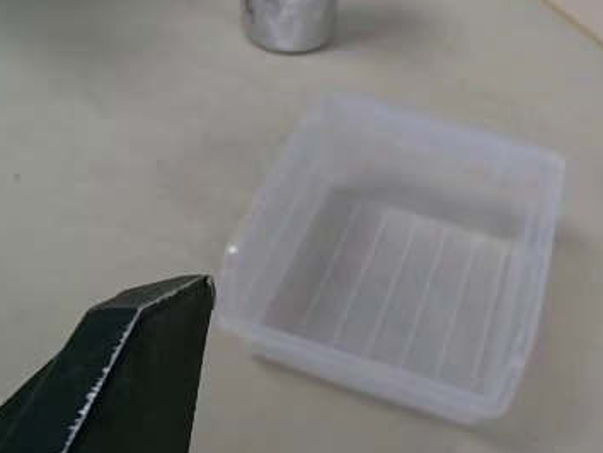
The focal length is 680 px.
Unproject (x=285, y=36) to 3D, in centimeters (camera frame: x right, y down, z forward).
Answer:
(-0.8, -9.6, 34.5)

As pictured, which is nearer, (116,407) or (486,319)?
(116,407)

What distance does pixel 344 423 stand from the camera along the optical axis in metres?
0.226

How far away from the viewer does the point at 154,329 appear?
79 millimetres

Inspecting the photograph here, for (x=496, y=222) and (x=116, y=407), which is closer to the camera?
(x=116, y=407)

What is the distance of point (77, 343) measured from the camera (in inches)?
2.87

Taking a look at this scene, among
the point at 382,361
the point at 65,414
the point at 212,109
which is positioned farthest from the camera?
the point at 212,109

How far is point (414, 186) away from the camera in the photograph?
29.8 cm

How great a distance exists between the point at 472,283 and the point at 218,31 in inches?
7.91

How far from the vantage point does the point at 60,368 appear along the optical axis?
0.069 meters

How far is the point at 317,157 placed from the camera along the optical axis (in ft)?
0.996

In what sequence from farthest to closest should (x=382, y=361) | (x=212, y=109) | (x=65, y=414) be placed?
(x=212, y=109)
(x=382, y=361)
(x=65, y=414)

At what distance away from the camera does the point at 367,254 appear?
27.5cm

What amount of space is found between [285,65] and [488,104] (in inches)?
4.17

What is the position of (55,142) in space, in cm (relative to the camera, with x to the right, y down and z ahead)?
(-10.9, -3.8, 31.3)

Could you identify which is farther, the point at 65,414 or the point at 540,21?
the point at 540,21

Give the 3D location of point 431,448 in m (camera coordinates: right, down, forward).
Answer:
(0.043, 0.074, 0.219)

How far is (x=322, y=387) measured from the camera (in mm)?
236

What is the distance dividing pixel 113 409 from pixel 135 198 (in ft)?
0.761

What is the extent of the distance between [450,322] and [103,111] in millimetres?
190

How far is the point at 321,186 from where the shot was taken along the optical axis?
29.8cm

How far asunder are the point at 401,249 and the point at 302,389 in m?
0.075

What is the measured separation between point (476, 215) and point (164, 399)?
0.227 metres
